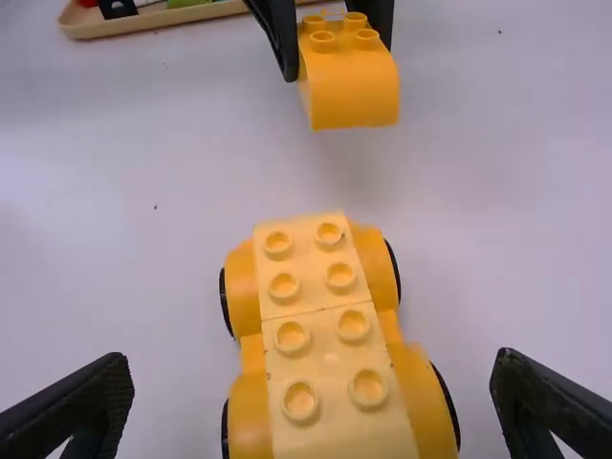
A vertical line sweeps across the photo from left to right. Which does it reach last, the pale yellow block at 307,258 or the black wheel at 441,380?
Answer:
The black wheel
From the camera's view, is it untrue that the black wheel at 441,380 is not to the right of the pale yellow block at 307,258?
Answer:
Yes
